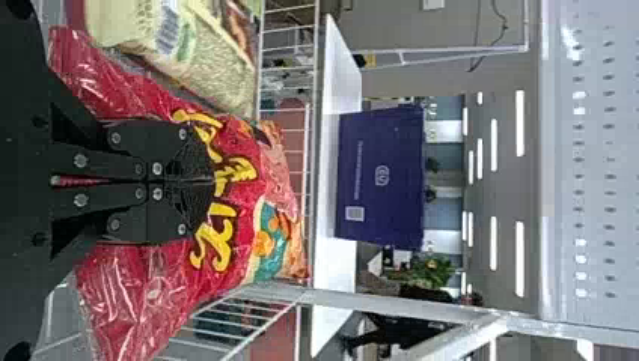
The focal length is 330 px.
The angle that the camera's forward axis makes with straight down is 68 degrees.
